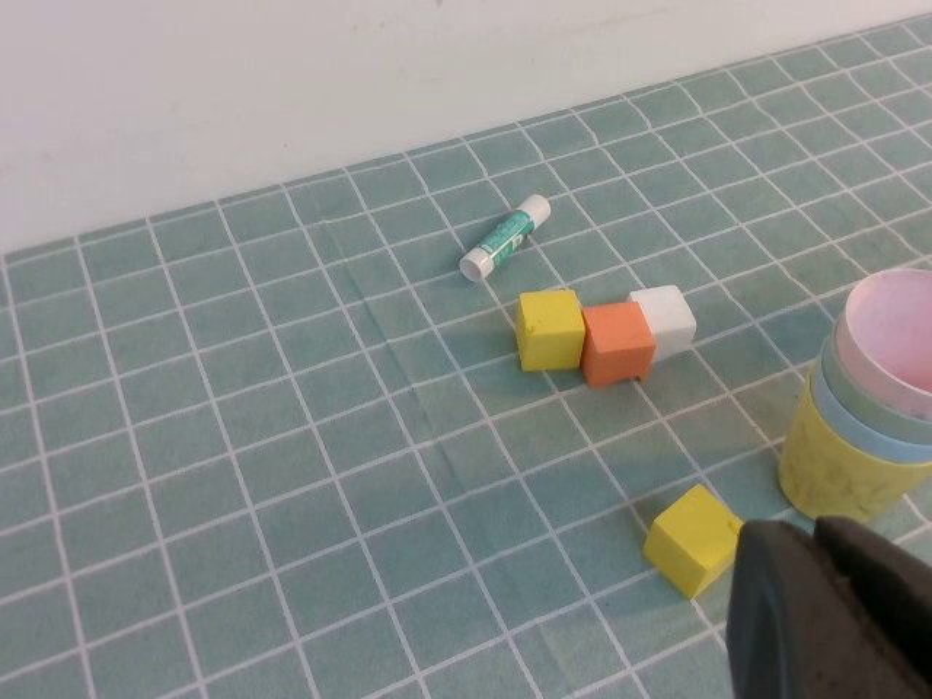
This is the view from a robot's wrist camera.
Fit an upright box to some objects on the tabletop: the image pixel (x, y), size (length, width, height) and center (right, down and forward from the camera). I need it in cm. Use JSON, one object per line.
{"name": "orange cube", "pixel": [619, 344], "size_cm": [3.8, 3.5, 3.9], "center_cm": [8.6, 0.1, 52.8]}
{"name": "yellow cube", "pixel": [551, 326], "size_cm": [3.7, 3.3, 3.9], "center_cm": [4.9, -0.8, 53.3]}
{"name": "white cube", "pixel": [666, 310], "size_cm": [3.5, 3.0, 3.2], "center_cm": [12.0, -1.4, 54.6]}
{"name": "white and teal tube", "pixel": [482, 259], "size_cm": [8.1, 1.8, 2.1], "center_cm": [2.9, -7.2, 59.6]}

